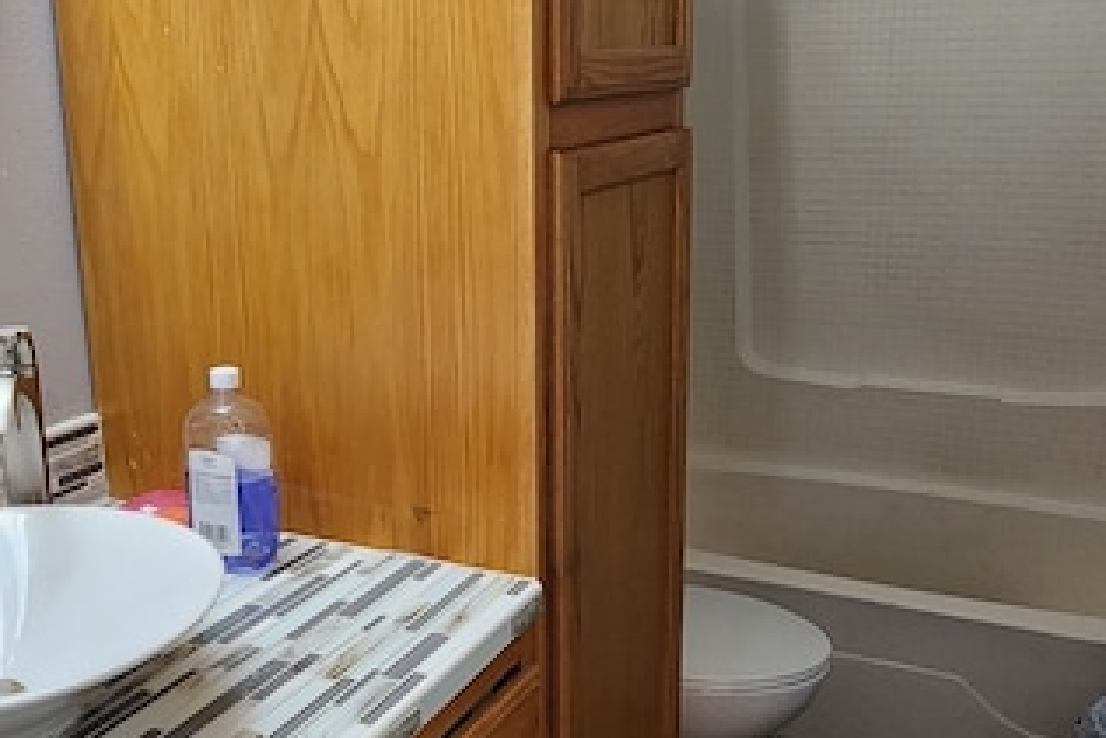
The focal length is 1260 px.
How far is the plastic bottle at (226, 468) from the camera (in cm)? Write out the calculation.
Edges: (224, 364), (240, 571)
True size ≈ 22.0 cm
Size in pixels = sqrt((240 - 224)^2 + (571 - 364)^2) = 208 px
Depth = focal length * true size / size in pixels = 1260 * 22.0 / 208 = 133.3 cm
